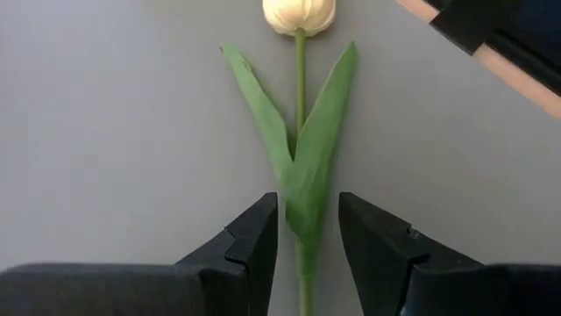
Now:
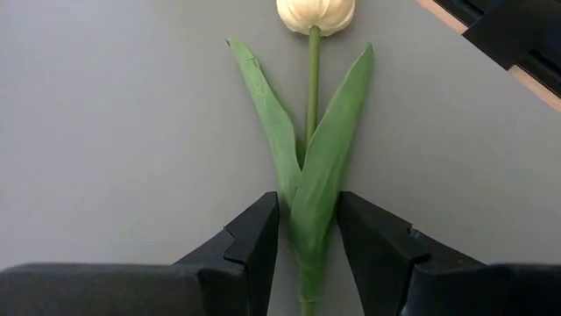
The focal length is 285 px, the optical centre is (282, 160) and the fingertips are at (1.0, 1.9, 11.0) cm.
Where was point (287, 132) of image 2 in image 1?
[279, 128]
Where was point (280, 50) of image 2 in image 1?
[269, 52]
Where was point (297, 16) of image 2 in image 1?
[283, 20]
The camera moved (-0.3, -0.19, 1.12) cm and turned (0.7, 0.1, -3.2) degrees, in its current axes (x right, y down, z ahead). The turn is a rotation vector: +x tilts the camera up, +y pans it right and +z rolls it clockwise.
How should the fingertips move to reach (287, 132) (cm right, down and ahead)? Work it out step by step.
Same point in image 1: (279, 128)
Lens distortion: small
Without the rotation = (279, 128) rotated by (-0.7, -0.1, 3.2) degrees = (280, 131)
Shift in x = 280 − 287 = -7 px, too small to triangulate
Depth by eye ≈ 10.8 cm
Right of the camera = (x − centre x) × depth ÷ focal length = (287 − 282) × 10.8 ÷ 285 = 0.2 cm
Down from the camera = (y − centre y) × depth ÷ focal length = (132 − 160) × 10.8 ÷ 285 = -1.1 cm
From the fingertips = (right, down, depth) − fingertips = (0.2, -1.1, 10.8) − (1.0, 1.9, 11.0) = (-0.8, -3.0, -0.2) cm
Would the fingertips close on that exact spot? no
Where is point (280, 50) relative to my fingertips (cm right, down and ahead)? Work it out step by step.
Same point in image 1: (269, 52)
Lens distortion: small
Without the rotation = (269, 52) rotated by (-0.7, -0.1, 3.2) degrees = (274, 55)
Shift in x = 274 − 280 = -6 px, too small to triangulate
Depth by eye ≈ 12.7 cm
Right of the camera = (x − centre x) × depth ÷ focal length = (280 − 282) × 12.7 ÷ 285 = -0.1 cm
Down from the camera = (y − centre y) × depth ÷ focal length = (50 − 160) × 12.7 ÷ 285 = -4.9 cm
From the fingertips = (right, down, depth) − fingertips = (-0.1, -4.9, 12.7) − (1.0, 1.9, 11.0) = (-1.1, -6.8, 1.7) cm
Would the fingertips close on that exact spot? no
